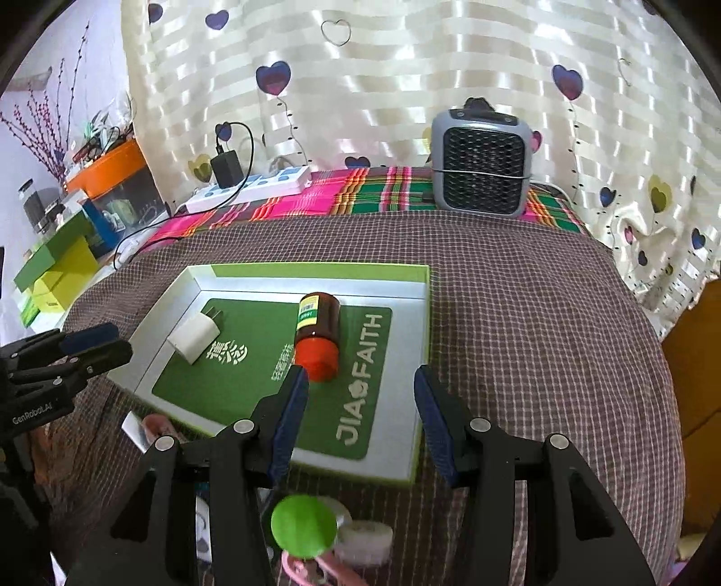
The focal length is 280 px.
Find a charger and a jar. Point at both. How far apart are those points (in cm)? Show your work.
Charger: at (195, 338), depth ≈ 19.9 cm
Jar: at (317, 335), depth ≈ 16.8 cm
Offset across the image ≈ 11.0 cm
Depth offset = 19.9 − 16.8 = 3.1 cm
Straight-line distance = √(offset across the image² + depth offset²) = √(11.0² + 3.1²) = 11.4 cm
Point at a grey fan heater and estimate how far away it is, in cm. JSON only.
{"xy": [480, 169], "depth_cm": 25.7}
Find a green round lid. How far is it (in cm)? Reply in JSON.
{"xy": [303, 525], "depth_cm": 9.5}
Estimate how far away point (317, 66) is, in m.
0.32
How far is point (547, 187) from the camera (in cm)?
37.1
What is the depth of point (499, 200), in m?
0.27
